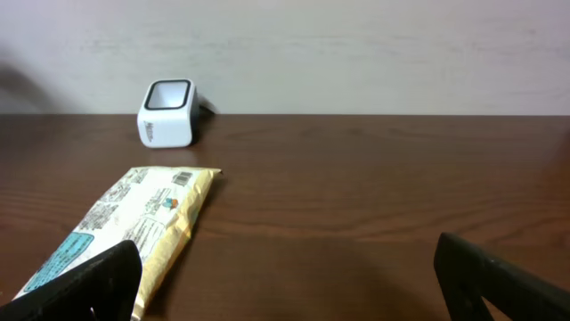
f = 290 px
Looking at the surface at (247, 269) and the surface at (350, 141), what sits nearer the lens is the surface at (247, 269).
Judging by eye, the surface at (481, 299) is 3.2 inches from the camera.
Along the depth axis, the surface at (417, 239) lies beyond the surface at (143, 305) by 3.0 inches.
